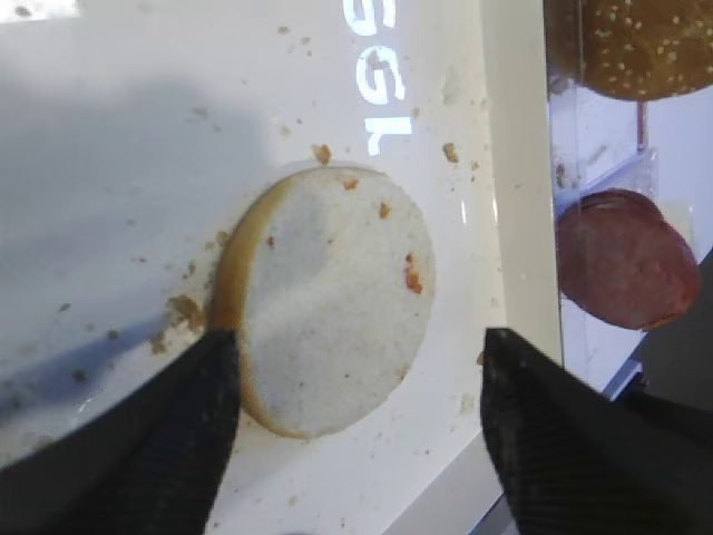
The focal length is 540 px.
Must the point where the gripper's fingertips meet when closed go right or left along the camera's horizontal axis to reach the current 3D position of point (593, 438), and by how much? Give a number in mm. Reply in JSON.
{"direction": "right", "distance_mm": 30}

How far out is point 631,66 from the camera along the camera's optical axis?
0.742 ft

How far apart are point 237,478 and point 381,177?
10.7cm

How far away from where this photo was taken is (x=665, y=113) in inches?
16.63

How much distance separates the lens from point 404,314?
7.79 inches

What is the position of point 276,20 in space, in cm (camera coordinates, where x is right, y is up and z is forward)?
(-2.3, 6.4, 15.9)

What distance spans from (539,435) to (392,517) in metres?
0.164

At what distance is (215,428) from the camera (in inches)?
4.10

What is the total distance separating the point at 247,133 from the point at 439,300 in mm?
117

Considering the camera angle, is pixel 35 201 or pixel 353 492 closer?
pixel 35 201

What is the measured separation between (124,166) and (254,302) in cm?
4.8

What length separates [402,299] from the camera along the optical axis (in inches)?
7.71

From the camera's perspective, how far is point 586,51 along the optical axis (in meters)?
0.235

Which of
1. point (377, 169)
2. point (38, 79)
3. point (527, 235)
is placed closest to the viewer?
point (38, 79)

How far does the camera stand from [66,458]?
70mm

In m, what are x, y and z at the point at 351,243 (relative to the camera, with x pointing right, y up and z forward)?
(-0.002, -0.001, 0.175)

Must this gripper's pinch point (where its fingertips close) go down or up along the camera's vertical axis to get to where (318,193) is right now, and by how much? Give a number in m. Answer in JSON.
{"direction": "up", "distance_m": 0.043}

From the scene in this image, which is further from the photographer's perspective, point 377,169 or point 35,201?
point 377,169

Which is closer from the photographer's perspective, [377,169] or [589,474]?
[589,474]

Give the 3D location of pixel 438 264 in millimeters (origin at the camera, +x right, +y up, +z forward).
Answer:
(34, -10, 231)

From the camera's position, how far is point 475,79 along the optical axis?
0.233m

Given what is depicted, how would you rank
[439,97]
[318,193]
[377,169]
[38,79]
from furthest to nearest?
[439,97]
[377,169]
[318,193]
[38,79]

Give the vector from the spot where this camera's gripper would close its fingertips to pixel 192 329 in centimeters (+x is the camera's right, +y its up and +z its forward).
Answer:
(-4.7, 0.4, 3.1)

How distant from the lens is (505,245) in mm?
264

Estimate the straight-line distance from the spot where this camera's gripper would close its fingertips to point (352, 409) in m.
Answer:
0.070

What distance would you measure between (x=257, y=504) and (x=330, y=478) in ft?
0.104

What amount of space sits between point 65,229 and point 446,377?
0.172 meters
